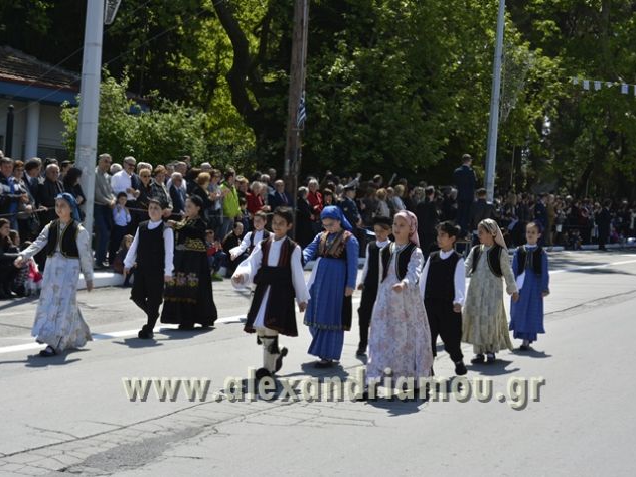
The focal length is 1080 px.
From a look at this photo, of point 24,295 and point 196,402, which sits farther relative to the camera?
point 24,295

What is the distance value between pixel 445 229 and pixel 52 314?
13.8 feet

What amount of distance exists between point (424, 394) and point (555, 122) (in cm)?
4548

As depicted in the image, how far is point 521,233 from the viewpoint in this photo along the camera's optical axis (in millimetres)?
31441

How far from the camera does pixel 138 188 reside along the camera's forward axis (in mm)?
19140

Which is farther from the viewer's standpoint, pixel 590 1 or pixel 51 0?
pixel 590 1

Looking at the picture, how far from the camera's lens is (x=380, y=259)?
10.4 metres

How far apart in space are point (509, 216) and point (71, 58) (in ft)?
46.4

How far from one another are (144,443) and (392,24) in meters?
24.3

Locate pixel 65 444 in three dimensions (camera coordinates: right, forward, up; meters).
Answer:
(-1.78, 7.60, -1.45)

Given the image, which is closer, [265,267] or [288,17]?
[265,267]

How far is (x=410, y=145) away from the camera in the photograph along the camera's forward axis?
29895mm

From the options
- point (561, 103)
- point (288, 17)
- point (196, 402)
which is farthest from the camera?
point (561, 103)

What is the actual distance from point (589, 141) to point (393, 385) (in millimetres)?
44040

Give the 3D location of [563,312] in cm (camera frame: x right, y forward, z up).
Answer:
(396, 1737, -120)

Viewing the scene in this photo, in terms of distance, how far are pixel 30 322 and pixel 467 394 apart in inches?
242

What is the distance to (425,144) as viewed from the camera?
2992 centimetres

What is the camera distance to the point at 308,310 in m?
11.1

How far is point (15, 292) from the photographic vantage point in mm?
15771

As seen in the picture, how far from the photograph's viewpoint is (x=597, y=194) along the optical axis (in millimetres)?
63330

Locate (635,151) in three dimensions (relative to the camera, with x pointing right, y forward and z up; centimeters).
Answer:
(1329, 4497, 364)

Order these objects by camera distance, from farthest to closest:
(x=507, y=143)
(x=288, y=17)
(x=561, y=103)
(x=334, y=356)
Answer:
(x=561, y=103)
(x=507, y=143)
(x=288, y=17)
(x=334, y=356)

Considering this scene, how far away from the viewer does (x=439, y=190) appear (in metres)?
29.4
